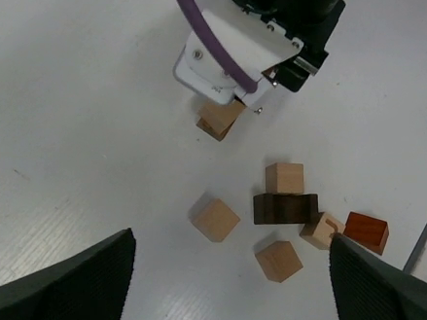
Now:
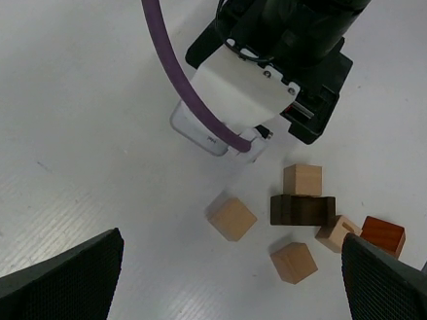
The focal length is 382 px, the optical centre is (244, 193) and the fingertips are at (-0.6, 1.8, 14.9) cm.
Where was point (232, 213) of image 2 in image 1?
[215, 214]
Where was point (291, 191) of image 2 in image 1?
[273, 189]
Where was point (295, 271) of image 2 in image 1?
[280, 270]
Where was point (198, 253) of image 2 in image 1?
[183, 255]
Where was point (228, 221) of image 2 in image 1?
[211, 222]
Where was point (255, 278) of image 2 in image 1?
[240, 278]
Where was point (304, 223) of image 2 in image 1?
[288, 221]
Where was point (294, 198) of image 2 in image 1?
[276, 197]
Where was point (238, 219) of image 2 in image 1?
[221, 220]
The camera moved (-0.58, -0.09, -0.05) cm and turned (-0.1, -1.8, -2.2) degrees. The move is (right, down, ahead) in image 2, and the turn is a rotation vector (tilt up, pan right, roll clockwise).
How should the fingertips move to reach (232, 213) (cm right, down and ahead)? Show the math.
Same point in image 1: (215, 214)
Lens distortion: small
Corrected for the turn = (215, 214) rotated by (0.1, 1.8, 2.2) degrees = (226, 212)
Disparity in x = 226 − 232 = -6 px, too small to triangulate
Depth by eye ≈ 35.2 cm
Right of the camera = (x − centre x) × depth ÷ focal length = (232 − 244) × 35.2 ÷ 382 = -1.1 cm
Down from the camera = (y − centre y) × depth ÷ focal length = (213 − 193) × 35.2 ÷ 382 = 1.8 cm
From the fingertips = (right, down, depth) − fingertips = (-1.1, 1.8, 35.2) − (-0.6, 1.8, 14.9) = (-0.5, 0.0, 20.3) cm
Would the fingertips close on that exact spot? no
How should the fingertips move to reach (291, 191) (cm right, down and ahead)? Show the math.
Same point in image 1: (273, 189)
Lens distortion: small
Corrected for the turn = (273, 189) rotated by (0.1, 1.8, 2.2) degrees = (285, 190)
Disparity in x = 285 − 291 = -6 px, too small to triangulate
Depth by eye ≈ 38.3 cm
Right of the camera = (x − centre x) × depth ÷ focal length = (291 − 244) × 38.3 ÷ 382 = 4.7 cm
Down from the camera = (y − centre y) × depth ÷ focal length = (191 − 193) × 38.3 ÷ 382 = -0.2 cm
From the fingertips = (right, down, depth) − fingertips = (4.7, -0.2, 38.3) − (-0.6, 1.8, 14.9) = (5.3, -2.0, 23.4) cm
Would the fingertips close on that exact spot? no
